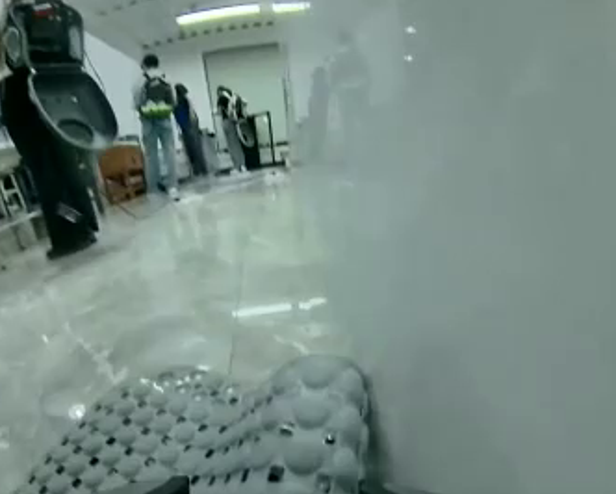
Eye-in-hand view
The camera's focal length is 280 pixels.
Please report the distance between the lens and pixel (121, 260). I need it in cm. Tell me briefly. In this image, the depth of pixel (121, 260) is roughly 83.5 cm.
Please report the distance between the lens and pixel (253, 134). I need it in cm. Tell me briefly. In this image, the depth of pixel (253, 134) is roughly 533.0 cm.
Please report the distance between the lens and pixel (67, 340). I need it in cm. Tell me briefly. In this image, the depth of pixel (67, 340) is roughly 39.5 cm.
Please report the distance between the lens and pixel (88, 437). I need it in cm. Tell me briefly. In this image, the depth of pixel (88, 437) is roughly 19.3 cm.
